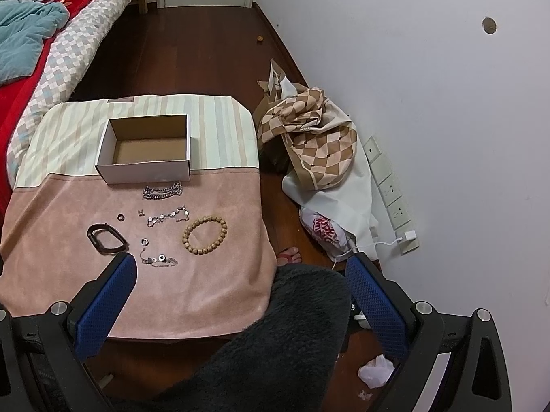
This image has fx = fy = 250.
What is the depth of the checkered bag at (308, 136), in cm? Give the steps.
Real size ≈ 36.4 cm
Edges: (259, 123), (355, 150)
Apparent size = √((355 − 259)² + (150 − 123)²) = 100 px
Distance = focal length × real size ÷ apparent size = 250 × 36.4 ÷ 100 = 91.0 cm
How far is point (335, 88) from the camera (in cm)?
104.9
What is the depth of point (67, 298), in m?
0.333
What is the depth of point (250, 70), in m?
1.456
